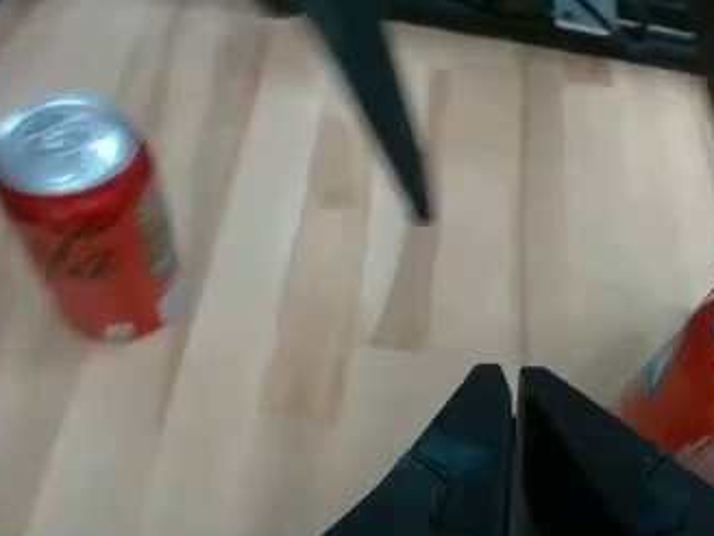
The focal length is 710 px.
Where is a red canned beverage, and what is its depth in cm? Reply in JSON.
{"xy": [75, 166], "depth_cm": 28.0}
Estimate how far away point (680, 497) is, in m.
0.07
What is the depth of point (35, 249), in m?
0.30
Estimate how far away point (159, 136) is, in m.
0.45
